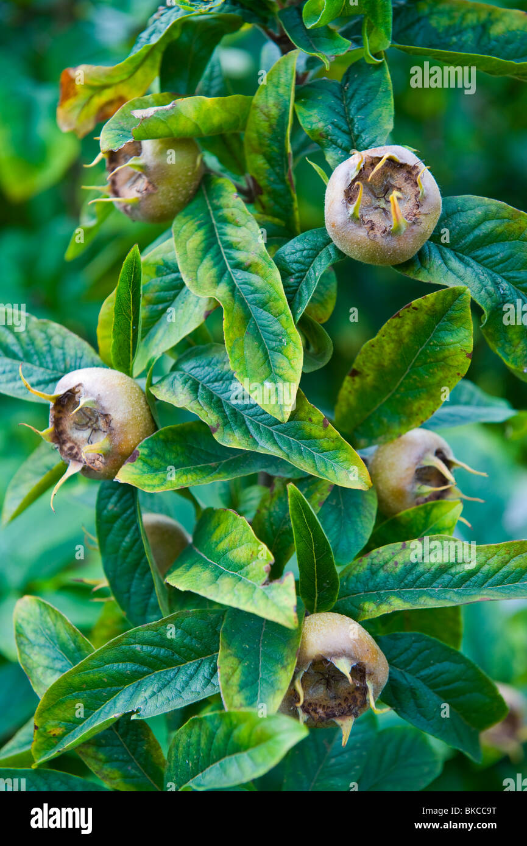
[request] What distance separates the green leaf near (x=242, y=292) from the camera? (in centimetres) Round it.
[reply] 37
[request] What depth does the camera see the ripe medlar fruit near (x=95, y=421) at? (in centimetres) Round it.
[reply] 38
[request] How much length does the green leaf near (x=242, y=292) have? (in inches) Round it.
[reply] 3
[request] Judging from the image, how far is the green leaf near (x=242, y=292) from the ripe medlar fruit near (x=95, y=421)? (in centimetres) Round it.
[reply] 7
